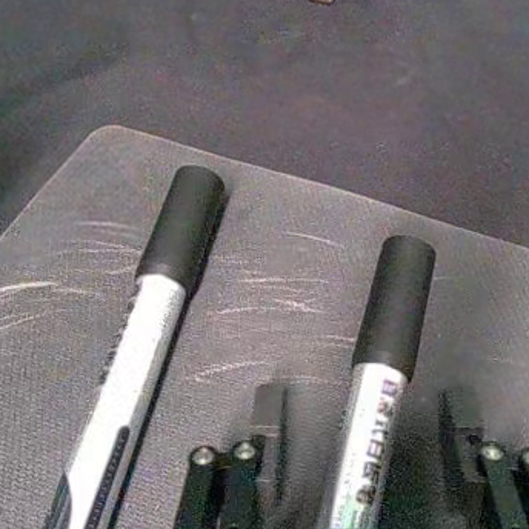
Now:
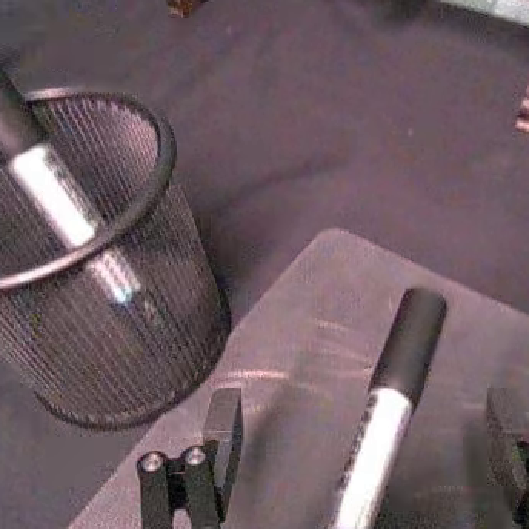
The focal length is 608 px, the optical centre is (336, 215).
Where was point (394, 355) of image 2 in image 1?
[159, 239]
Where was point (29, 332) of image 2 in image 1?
out of view
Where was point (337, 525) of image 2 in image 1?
[95, 423]
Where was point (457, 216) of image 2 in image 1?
[244, 95]
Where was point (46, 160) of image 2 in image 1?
out of view
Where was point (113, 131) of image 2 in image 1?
out of view
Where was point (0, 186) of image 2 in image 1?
out of view
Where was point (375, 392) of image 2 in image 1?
[139, 280]
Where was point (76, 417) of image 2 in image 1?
out of view
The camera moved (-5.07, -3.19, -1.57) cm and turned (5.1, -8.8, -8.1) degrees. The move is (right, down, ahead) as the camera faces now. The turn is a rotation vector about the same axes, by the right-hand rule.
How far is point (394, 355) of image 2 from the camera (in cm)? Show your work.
Same point in image 1: (159, 239)
Lens distortion: small
Without the rotation = (159, 239) rotated by (-5.1, 8.8, 8.1) degrees = (250, 274)
Disparity in x = 250 - 394 = -144 px
Pixels from centre = 250 - 336 = -86 px
Depth = (focal length * move right - pixels from centre * move ahead) / disparity = (608 * (-5.07) - (-86) * (-1.57)) / (-144) = (-3082.56 - 135.02) / (-144) = -3217.58 / (-144) = 22.3 cm
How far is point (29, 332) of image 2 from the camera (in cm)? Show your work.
Same point in image 1: out of view, so can't triangulate
Depth ~ 17.5 cm
